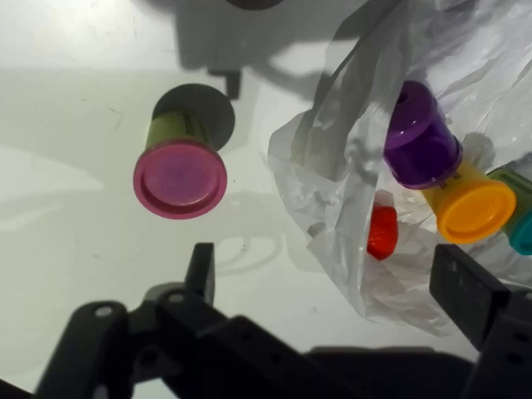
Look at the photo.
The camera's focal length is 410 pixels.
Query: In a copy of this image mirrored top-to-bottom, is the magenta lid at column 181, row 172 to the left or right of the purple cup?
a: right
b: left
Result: b
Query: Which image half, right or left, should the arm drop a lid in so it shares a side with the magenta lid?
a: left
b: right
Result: a
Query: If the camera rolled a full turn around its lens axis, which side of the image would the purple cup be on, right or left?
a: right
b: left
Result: a
